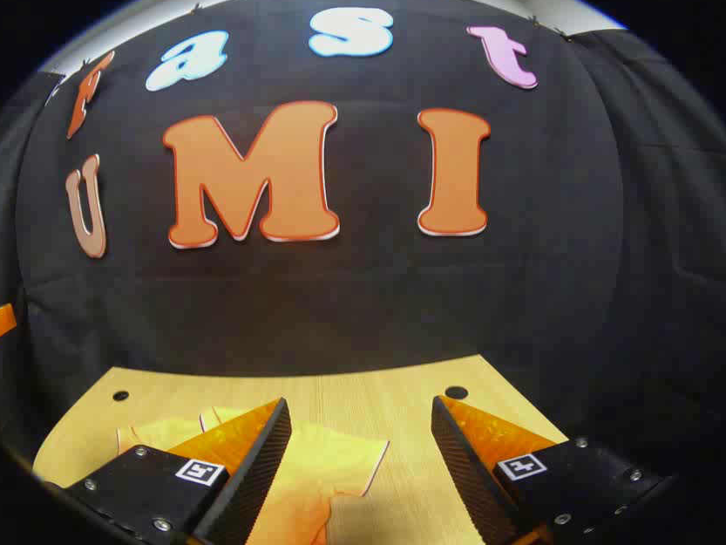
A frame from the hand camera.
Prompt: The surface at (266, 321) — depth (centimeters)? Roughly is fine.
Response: 59

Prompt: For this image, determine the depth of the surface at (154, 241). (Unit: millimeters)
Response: 490

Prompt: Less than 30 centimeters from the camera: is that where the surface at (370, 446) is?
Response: no

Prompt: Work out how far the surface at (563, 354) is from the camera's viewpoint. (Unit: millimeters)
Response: 609

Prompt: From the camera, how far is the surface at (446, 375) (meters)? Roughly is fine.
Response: 0.64

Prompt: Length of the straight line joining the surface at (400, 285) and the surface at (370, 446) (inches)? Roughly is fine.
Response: 15

